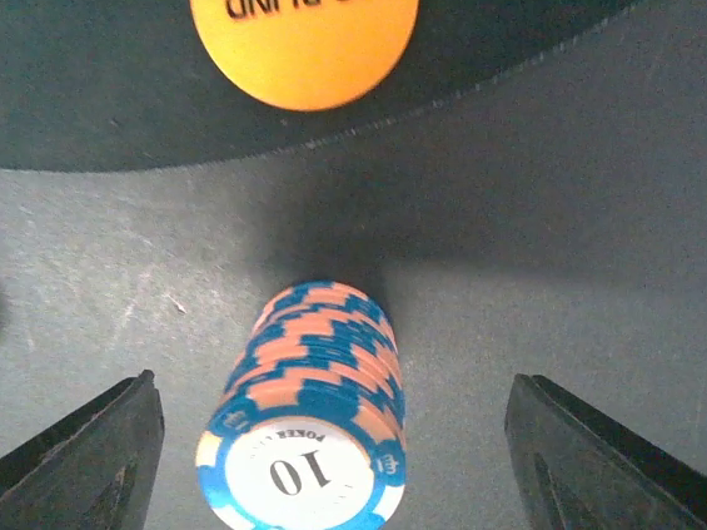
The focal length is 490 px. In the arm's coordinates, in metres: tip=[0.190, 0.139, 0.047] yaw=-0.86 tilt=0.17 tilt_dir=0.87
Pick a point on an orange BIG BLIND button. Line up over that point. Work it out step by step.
Orange BIG BLIND button: at (304, 15)
Spot straight below the gripper: (334, 401)
Offset right in the picture ≈ -0.007 m
Offset up in the picture ≈ 0.075 m
Picture right, in the arm's axes = (cos(yaw), sin(yaw)) = (cos(-0.86), sin(-0.86)) = (0.652, -0.758)
Picture up, in the arm's axes = (-sin(yaw), cos(yaw)) = (0.758, 0.652)
Move = offset right × picture right + offset up × picture up = -0.007 × (0.652, -0.758) + 0.075 × (0.758, 0.652) = (0.052, 0.054) m
Target = tip + move = (0.190, 0.139) + (0.052, 0.054) = (0.242, 0.193) m
Length of the move = √(0.052² + 0.054²) = 0.075 m
Lined up already (within 0.02 m)? 0.075 ≥ 0.02, so no
